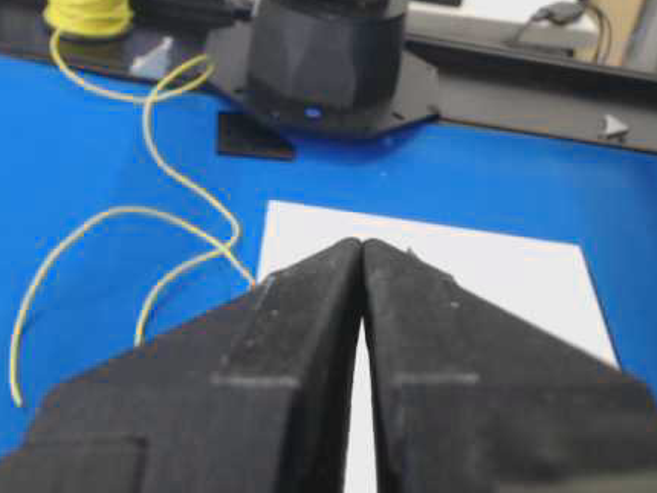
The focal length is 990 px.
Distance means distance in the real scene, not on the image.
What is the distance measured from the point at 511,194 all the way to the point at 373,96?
0.130m

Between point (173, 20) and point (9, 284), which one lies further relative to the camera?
point (173, 20)

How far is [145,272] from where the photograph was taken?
0.603 meters

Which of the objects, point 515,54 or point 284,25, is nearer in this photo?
point 284,25

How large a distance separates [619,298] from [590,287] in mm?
20

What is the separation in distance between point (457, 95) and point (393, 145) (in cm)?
13.1

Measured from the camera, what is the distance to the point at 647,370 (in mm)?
597

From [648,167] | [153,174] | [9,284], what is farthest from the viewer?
[648,167]

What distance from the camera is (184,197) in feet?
2.227

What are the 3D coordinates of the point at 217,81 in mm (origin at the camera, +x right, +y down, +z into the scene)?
(-86, -129, 778)

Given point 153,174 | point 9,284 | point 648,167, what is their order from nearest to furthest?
point 9,284 → point 153,174 → point 648,167

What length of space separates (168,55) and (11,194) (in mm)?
245

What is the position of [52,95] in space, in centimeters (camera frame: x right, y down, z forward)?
(-21.6, -11.9, 78.6)

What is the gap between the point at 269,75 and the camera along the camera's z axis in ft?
2.478

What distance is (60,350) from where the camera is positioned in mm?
537

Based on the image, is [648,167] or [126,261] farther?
[648,167]

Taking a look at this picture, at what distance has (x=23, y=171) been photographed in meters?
0.686

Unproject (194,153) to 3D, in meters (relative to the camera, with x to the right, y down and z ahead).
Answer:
(-0.100, -0.070, 0.751)

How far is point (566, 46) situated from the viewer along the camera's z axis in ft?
3.776

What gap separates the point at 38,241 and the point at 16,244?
1.4 cm

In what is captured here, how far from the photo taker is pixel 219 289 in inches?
23.53

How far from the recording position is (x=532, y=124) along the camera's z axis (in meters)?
0.869

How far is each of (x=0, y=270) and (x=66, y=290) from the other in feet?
0.140
